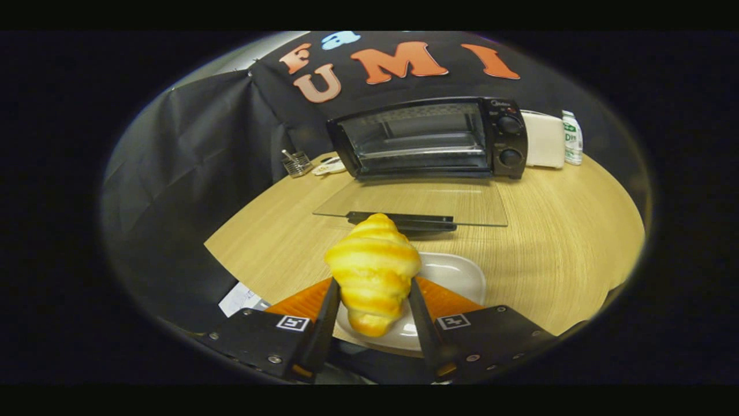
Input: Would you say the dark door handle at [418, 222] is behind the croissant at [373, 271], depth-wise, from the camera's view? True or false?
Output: true
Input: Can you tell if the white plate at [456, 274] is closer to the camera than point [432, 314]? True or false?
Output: false
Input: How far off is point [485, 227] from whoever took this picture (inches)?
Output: 8.7 inches
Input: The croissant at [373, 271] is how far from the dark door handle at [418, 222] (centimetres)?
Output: 13.1 centimetres
